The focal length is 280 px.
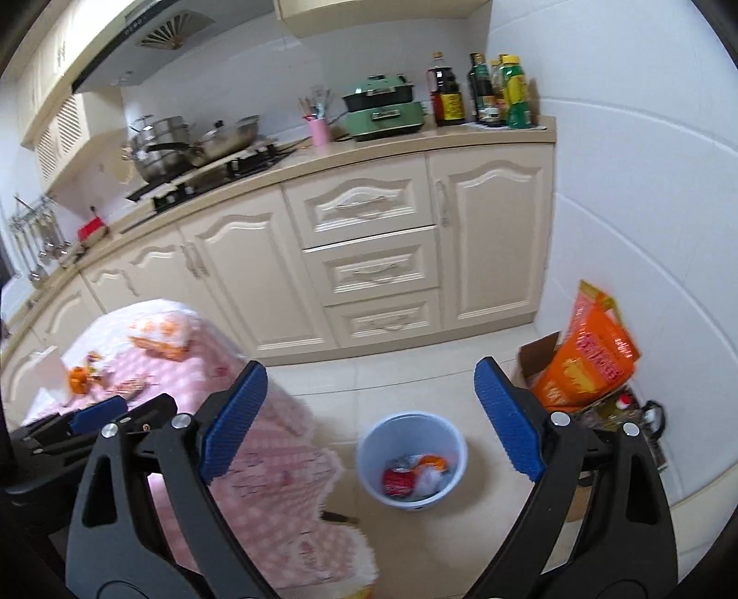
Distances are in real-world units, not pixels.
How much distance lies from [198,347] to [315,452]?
261mm

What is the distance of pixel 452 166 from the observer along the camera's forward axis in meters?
0.712

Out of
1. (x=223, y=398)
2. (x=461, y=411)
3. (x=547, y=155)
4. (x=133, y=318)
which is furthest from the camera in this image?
(x=461, y=411)

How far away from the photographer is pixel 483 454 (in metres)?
0.719

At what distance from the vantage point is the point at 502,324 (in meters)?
1.080

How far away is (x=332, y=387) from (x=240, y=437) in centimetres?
104.7

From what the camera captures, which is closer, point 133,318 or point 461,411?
point 133,318

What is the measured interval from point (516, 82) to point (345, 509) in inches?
53.27

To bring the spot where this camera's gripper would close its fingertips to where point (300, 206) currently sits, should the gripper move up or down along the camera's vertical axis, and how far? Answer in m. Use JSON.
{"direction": "up", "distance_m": 0.255}

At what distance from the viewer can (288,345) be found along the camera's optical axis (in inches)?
43.32

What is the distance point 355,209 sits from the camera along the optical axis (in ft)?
2.573

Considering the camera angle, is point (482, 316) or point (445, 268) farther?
point (482, 316)

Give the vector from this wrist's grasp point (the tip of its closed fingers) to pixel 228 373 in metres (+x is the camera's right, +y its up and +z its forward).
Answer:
(-0.192, -0.084, 0.203)

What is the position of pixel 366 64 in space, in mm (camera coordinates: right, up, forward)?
(-18, 948, 966)

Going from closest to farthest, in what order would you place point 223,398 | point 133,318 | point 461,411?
point 223,398 → point 133,318 → point 461,411

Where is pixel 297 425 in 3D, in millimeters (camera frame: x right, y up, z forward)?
(-136, -265, 470)

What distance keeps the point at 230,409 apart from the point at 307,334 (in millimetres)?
1014

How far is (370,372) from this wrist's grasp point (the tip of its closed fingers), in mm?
1009

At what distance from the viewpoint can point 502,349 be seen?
1.027m

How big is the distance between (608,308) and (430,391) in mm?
665

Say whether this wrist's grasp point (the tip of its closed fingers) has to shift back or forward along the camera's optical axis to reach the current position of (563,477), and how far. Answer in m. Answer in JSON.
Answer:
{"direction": "back", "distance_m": 0.084}

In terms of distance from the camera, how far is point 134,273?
871 millimetres

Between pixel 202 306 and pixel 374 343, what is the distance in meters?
0.699

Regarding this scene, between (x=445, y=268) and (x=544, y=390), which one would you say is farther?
(x=445, y=268)

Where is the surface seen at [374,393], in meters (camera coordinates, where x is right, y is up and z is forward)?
(0.012, -0.410, 1.005)

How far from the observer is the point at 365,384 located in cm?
104.4

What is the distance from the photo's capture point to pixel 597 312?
0.575 metres
